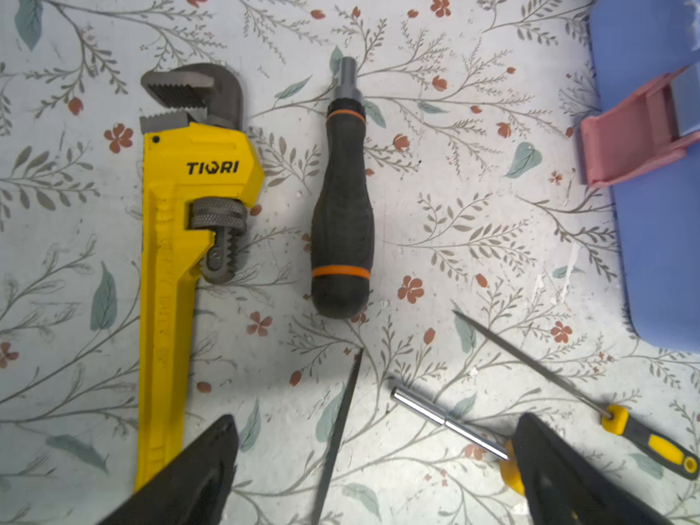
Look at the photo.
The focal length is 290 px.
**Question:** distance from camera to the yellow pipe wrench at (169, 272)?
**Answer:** roughly 16.3 cm

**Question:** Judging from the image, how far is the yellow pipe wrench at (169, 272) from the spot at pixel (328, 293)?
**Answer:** roughly 8.4 cm

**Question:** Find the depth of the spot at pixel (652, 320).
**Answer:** roughly 16.7 cm

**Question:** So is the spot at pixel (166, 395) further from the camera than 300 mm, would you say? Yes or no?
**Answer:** no

